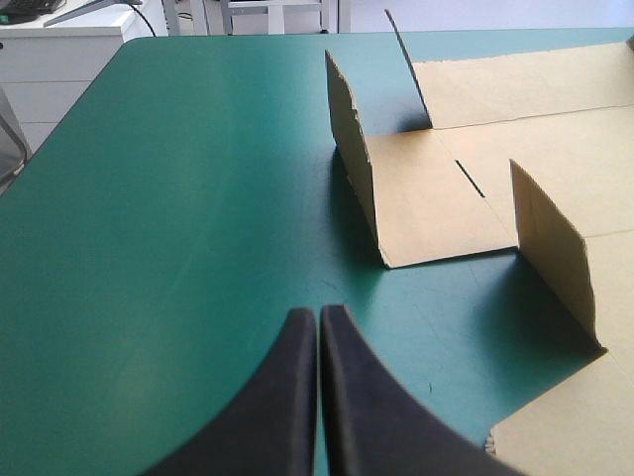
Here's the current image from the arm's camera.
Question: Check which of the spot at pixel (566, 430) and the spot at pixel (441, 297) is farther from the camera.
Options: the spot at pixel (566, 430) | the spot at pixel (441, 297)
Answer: the spot at pixel (441, 297)

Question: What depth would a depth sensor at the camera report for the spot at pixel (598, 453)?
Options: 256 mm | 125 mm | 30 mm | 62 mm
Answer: 256 mm

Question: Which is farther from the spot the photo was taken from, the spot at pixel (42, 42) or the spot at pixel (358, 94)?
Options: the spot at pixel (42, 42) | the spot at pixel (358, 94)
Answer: the spot at pixel (42, 42)

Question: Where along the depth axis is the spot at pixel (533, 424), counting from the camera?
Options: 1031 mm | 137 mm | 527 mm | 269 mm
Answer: 269 mm

